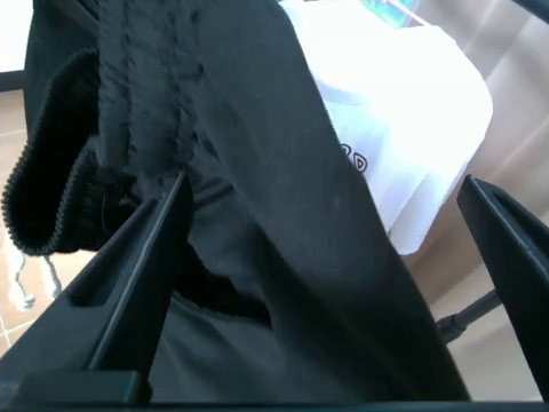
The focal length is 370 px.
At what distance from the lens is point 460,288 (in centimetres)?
74.6

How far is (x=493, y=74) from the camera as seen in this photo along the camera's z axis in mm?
515

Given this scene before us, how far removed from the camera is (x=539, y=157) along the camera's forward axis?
0.510 metres

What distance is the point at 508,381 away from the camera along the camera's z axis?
739 millimetres

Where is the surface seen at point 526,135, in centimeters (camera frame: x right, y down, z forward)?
(36.9, -10.3, 51.2)

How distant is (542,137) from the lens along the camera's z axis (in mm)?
495

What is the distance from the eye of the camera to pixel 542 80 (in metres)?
0.466

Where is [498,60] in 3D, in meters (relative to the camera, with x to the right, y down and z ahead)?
(0.319, -0.208, 0.500)

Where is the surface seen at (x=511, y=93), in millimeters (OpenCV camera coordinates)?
(343, -163, 505)

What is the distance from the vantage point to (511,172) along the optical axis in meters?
0.552

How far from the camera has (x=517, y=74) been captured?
1.601ft

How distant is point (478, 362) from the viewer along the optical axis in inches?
31.37
